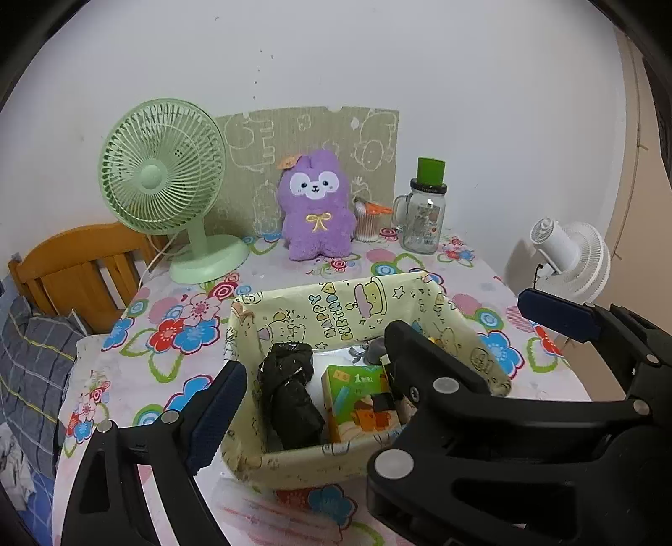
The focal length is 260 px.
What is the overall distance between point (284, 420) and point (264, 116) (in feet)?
1.741

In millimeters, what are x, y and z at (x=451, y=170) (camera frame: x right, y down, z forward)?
(275, -300, 537)

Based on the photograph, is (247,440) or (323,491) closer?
(247,440)

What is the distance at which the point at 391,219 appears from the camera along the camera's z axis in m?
0.528

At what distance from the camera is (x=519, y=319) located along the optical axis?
33.9cm

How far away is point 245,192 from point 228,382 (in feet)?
1.710

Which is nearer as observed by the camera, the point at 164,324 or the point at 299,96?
the point at 164,324

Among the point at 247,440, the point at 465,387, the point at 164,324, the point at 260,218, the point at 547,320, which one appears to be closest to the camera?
the point at 465,387

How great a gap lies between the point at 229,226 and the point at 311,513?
22.57 inches

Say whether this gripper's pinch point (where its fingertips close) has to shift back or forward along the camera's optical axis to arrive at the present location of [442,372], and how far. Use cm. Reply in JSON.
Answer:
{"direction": "back", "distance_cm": 5.7}

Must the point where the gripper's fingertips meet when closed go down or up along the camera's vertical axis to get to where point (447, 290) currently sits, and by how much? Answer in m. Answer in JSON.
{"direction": "up", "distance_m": 0.041}

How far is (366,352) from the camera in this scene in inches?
10.09

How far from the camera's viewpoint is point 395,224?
1.683 ft

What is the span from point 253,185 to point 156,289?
29.9 cm

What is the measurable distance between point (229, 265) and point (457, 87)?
63.8 cm

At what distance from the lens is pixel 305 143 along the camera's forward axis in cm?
47.2

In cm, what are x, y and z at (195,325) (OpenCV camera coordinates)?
(-20.8, 4.6, 33.3)

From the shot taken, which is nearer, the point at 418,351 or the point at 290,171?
the point at 418,351

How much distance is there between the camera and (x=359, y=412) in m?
0.182

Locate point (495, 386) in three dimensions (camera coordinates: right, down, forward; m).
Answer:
(0.114, 0.068, 0.154)

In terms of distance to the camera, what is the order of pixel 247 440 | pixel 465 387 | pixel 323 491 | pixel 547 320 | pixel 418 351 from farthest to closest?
pixel 323 491, pixel 247 440, pixel 547 320, pixel 418 351, pixel 465 387

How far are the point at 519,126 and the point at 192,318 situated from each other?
87.0 centimetres

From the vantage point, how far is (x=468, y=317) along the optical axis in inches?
13.66

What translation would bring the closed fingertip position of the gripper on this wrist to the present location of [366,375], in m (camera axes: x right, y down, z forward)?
(0.024, 0.035, 0.083)

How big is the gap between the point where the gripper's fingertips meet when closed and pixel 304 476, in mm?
84

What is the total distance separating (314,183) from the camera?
1.454ft

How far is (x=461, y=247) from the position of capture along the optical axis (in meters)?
0.529
